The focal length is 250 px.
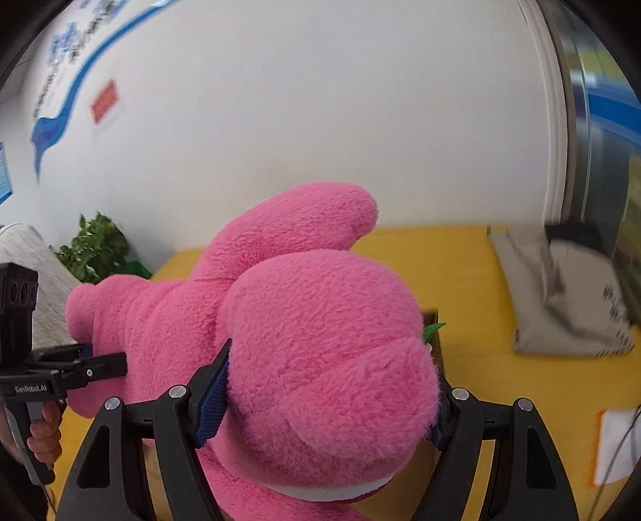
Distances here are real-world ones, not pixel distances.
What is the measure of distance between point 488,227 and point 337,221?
22.09 inches

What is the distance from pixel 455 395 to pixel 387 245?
0.500 metres

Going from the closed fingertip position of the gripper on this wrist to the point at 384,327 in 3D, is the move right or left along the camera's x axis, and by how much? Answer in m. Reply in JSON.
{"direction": "right", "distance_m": 0.023}

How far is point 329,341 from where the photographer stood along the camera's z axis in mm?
85

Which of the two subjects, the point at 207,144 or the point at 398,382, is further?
the point at 207,144

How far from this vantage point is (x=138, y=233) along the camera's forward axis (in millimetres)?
867

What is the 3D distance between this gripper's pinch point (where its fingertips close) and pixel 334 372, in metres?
0.051

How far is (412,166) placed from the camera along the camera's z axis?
497mm

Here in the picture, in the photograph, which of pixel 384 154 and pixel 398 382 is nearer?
pixel 398 382

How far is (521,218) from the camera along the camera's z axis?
478 mm

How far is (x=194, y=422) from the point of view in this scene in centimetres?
6.2

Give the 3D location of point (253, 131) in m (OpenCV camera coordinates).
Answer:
(-0.160, -0.362, 0.521)

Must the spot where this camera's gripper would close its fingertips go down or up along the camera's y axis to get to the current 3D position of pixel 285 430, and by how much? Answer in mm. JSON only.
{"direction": "down", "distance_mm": 19}

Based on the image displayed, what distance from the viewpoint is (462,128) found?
1.313 feet

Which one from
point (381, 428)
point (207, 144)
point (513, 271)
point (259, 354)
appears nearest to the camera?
point (381, 428)

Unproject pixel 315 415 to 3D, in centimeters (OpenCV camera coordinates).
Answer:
(-0.1, 4.6, 7.2)

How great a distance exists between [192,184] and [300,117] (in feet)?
1.319

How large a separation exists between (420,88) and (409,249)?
0.365 m

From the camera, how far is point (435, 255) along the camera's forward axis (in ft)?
1.557

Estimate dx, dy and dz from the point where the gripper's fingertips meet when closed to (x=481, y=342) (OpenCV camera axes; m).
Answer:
(0.238, 0.059, 0.163)

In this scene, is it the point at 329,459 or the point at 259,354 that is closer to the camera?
the point at 329,459

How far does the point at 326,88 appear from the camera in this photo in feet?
1.387

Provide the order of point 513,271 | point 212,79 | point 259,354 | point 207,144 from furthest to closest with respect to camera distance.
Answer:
1. point 207,144
2. point 212,79
3. point 513,271
4. point 259,354

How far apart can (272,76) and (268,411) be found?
618 mm

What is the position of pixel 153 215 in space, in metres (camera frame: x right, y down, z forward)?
(-0.634, -0.240, 0.777)

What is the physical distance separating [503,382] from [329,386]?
1.002 feet

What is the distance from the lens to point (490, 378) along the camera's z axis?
0.246 meters
